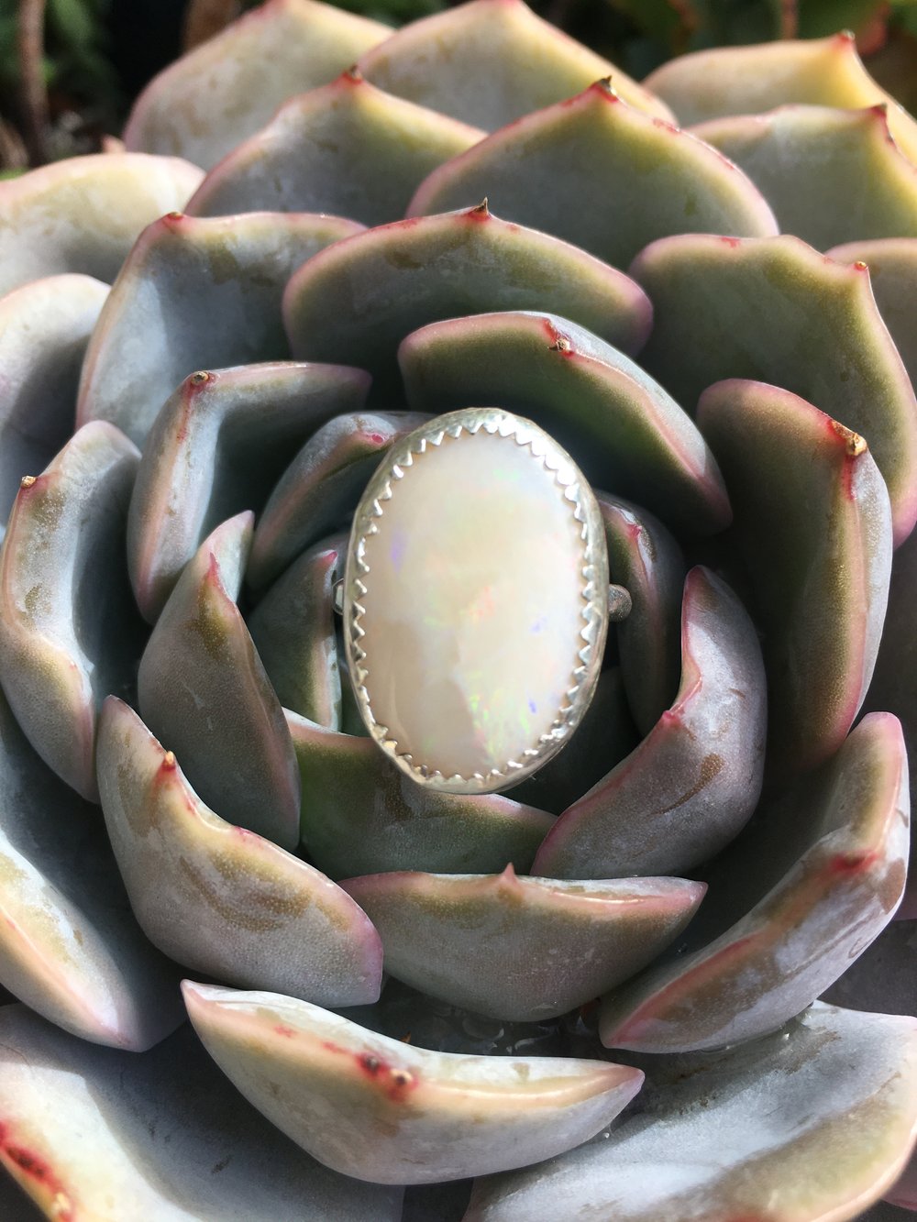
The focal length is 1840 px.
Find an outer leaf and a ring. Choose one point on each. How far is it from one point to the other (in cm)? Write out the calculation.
Outer leaf: pixel (400, 1092), depth: about 9.5 cm
Ring: pixel (475, 599), depth: about 10.8 cm
Offset across the image: about 2.6 cm
Depth offset = 10.8 - 9.5 = 1.3 cm
Distance = sqrt(offset across the image^2 + depth offset^2) = sqrt(2.6^2 + 1.3^2) = 2.9 cm
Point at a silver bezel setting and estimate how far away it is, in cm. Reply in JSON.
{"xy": [590, 590], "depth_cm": 10.9}
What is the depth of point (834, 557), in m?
0.107
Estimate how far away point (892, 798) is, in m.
0.101
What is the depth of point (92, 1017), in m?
0.105
